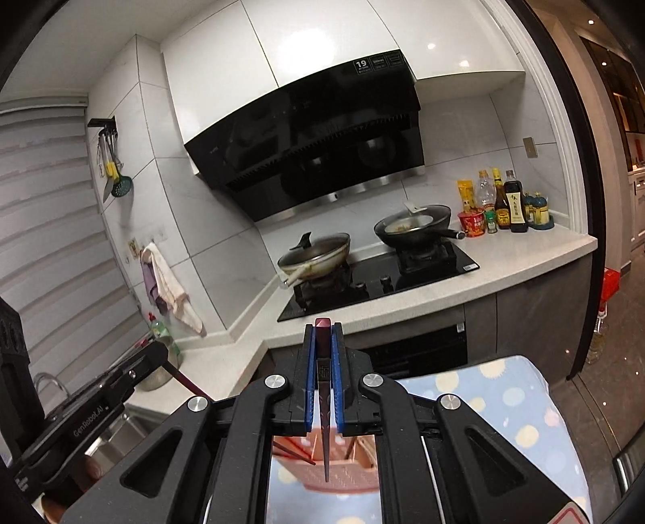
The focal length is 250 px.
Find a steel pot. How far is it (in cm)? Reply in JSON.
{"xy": [310, 260], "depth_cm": 92.1}
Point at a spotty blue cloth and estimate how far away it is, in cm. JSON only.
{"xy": [507, 391], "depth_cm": 35.4}
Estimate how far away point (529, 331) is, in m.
0.666
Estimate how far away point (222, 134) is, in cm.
78.5
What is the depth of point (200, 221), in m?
0.877
